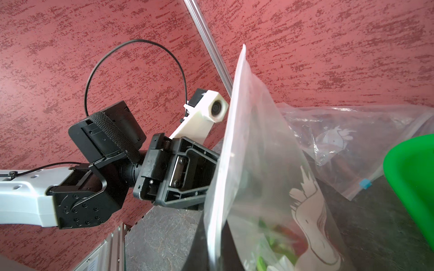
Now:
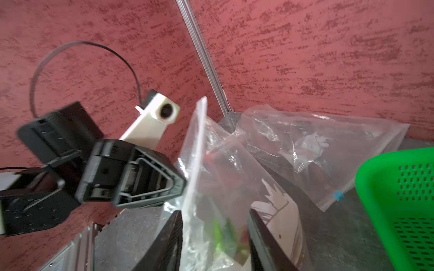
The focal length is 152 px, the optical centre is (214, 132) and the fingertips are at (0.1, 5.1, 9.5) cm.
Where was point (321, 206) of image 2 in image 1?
[347, 195]
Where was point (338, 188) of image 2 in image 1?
[365, 177]
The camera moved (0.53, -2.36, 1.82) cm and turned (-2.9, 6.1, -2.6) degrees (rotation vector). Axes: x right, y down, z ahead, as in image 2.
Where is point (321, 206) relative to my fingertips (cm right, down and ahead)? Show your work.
Match in image 1: (347, 195)
Lens distortion: small
With the camera's turn undone = (347, 195) rotated by (2.9, -6.1, 2.6) degrees = (316, 187)
Disparity in y = 187 − 206 = -19 px
Pixels from centre = 187 − 132 = 55 px
Depth = (focal length × move down − pixels from centre × move ahead) / disparity = (152 × (-2.36) − 55 × 1.82) / (-19) = (-358.72 − 100.1) / (-19) = -458.82 / (-19) = 24.1 cm
Right of the camera ≈ 17.0 cm
Down from the camera ≈ 10.9 cm
From the fingertips = (right, down, depth) − fingertips = (17.0, 10.9, 24.1) − (0.1, 5.1, 9.5) = (16.9, 5.8, 14.6) cm
Between the fingers? no
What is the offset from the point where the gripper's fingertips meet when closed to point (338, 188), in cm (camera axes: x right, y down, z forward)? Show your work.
Match in image 1: (365, 177)
Lens distortion: small
With the camera's turn undone = (365, 177) rotated by (2.9, -6.1, 2.6) degrees = (332, 171)
Disparity in y = 171 − 188 = -17 px
Pixels from centre = 171 − 132 = 39 px
Depth = (focal length × move down − pixels from centre × move ahead) / disparity = (152 × (-2.36) − 39 × 1.82) / (-17) = (-358.72 − 70.98) / (-17) = -429.7 / (-17) = 25.3 cm
Right of the camera ≈ 20.7 cm
Down from the camera ≈ 8.7 cm
From the fingertips = (right, down, depth) − fingertips = (20.7, 8.7, 25.3) − (0.1, 5.1, 9.5) = (20.6, 3.6, 15.8) cm
Between the fingers? no
